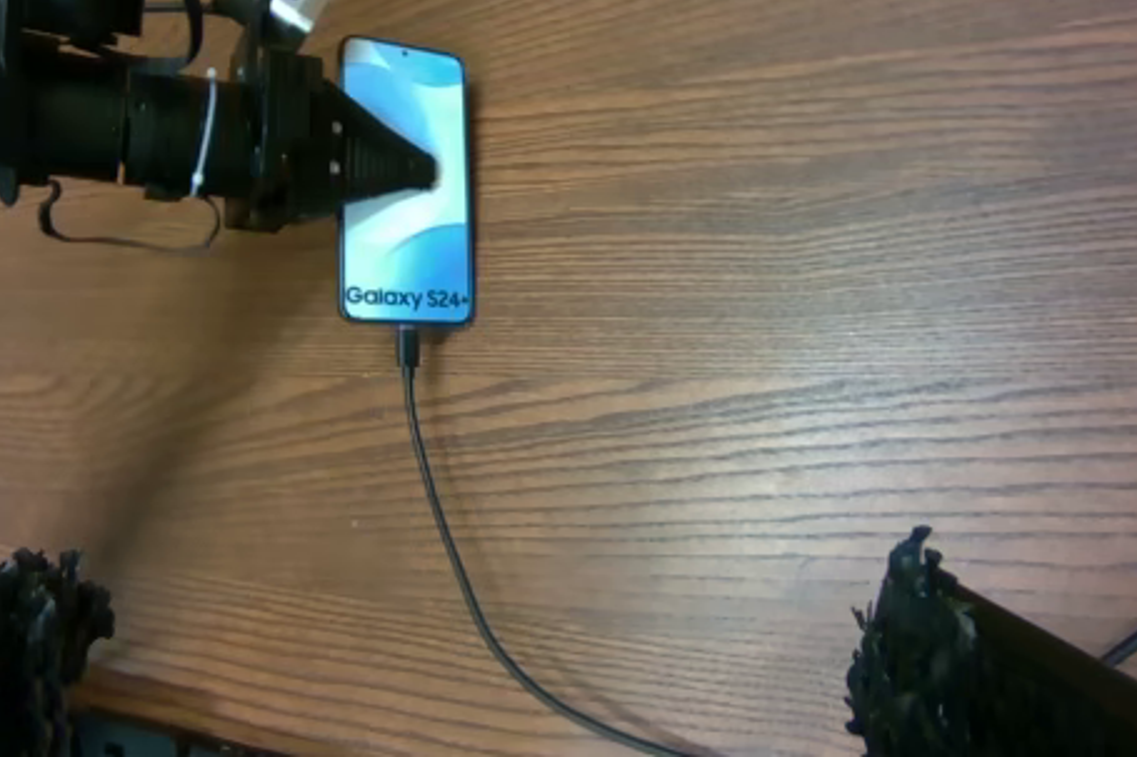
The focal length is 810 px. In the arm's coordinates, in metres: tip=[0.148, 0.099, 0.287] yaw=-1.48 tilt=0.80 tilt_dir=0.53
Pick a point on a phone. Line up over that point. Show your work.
Phone: pixel (408, 228)
Where the gripper would land: (757, 551)
Offset right in the image: about -0.164 m
Offset up in the image: about 0.167 m
Image right, in the arm's axes = (cos(yaw), sin(yaw)) = (cos(-1.48), sin(-1.48)) = (0.091, -0.996)
Image up, in the arm's axes = (-sin(yaw), cos(yaw)) = (0.996, 0.091)
Move = offset right * image right + offset up * image up = -0.164 * (0.091, -0.996) + 0.167 * (0.996, 0.091) = (0.151, 0.179) m
Target = tip + move = (0.148, 0.099) + (0.151, 0.179) = (0.299, 0.278) m
Distance to move = sqrt(0.151^2 + 0.179^2) = 0.234 m
Lined up before moving (within 0.02 m)? 0.234 >= 0.02, so no
